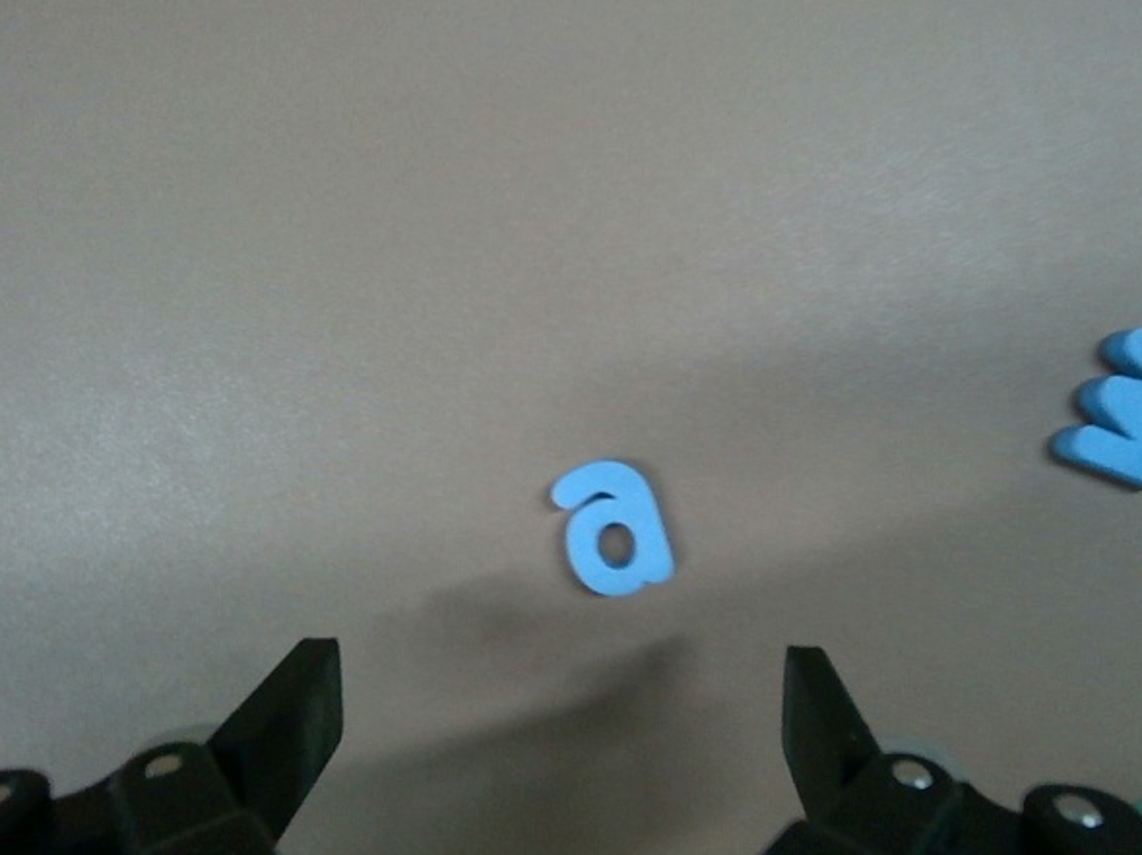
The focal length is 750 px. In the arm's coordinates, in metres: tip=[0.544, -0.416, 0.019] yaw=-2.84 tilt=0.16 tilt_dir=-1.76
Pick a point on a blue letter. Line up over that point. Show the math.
Blue letter: at (607, 495)
Going straight down, the gripper lands at: (563, 650)
Offset right in the picture ~ 0.012 m
Offset up in the picture ~ 0.039 m
Picture right, in the arm's axes = (cos(yaw), sin(yaw)) = (cos(-2.84), sin(-2.84)) = (-0.955, -0.297)
Picture up, in the arm's axes = (-sin(yaw), cos(yaw)) = (0.297, -0.955)
Move = offset right * picture right + offset up * picture up = 0.012 * (-0.955, -0.297) + 0.039 * (0.297, -0.955) = (0.000, -0.041) m
New position = tip + move = (0.544, -0.416) + (0.000, -0.041) = (0.544, -0.457) m
Length of the move = sqrt(0.000**2 + (-0.041)**2) = 0.041 m
Lined up before the move (within 0.02 m)? 0.041 >= 0.02, so no
